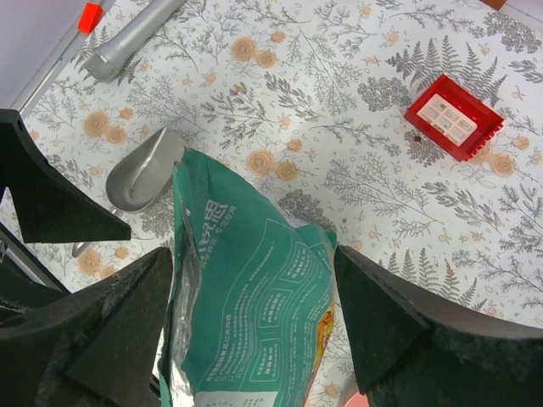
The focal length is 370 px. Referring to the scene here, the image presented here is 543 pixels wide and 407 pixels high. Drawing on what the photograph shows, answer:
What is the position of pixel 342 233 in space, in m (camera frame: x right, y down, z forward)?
(0.096, 0.041, 0.507)

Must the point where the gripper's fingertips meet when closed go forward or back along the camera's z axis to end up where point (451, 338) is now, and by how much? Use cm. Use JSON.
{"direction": "back", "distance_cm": 8.7}

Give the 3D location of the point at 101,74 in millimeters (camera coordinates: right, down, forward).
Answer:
(-268, -203, 563)

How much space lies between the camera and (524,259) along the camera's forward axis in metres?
0.473

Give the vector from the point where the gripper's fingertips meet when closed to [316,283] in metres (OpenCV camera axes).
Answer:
(0.041, 0.041, 0.133)

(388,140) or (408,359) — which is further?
(388,140)

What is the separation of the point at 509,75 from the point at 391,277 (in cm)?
52.9

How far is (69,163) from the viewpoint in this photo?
579 millimetres

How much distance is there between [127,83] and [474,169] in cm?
53.1

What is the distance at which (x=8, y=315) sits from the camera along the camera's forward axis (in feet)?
0.535

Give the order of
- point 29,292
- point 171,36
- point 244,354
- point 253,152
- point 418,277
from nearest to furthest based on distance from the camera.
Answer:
1. point 29,292
2. point 244,354
3. point 418,277
4. point 253,152
5. point 171,36

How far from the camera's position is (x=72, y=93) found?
59.7cm

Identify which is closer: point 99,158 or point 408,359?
point 408,359

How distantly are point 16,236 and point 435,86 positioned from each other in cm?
67.0

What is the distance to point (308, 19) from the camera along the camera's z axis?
558mm

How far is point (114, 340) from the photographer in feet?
0.285

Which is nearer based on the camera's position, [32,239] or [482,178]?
[32,239]

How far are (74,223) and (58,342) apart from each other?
23.4 cm

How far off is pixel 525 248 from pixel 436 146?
170 millimetres

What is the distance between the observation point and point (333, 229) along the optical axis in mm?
509

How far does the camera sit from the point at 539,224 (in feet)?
1.565

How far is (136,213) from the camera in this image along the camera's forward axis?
54.8 centimetres

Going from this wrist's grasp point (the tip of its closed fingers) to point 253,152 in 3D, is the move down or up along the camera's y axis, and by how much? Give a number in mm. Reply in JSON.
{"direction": "up", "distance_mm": 95}

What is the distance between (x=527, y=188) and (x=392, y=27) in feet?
0.942

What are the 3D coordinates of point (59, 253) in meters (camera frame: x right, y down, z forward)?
(-0.334, 0.080, 0.559)

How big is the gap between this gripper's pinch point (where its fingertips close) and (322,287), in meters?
0.155

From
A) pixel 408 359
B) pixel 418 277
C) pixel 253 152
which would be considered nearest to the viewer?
pixel 408 359
